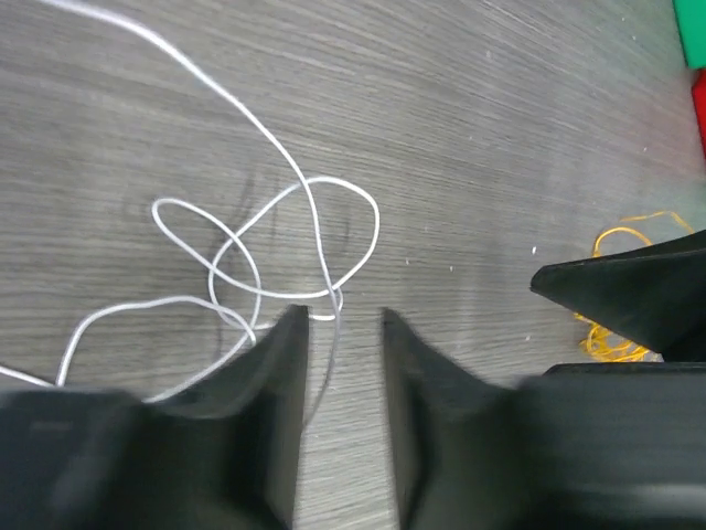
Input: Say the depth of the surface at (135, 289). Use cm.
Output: 16.5 cm
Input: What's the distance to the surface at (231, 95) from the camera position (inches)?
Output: 7.0 in
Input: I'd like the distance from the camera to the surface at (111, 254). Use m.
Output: 0.160 m
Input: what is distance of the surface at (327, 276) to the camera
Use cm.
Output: 21.0 cm
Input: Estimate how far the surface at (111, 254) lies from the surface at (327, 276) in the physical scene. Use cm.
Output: 9.3 cm
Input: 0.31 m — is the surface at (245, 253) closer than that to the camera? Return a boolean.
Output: true
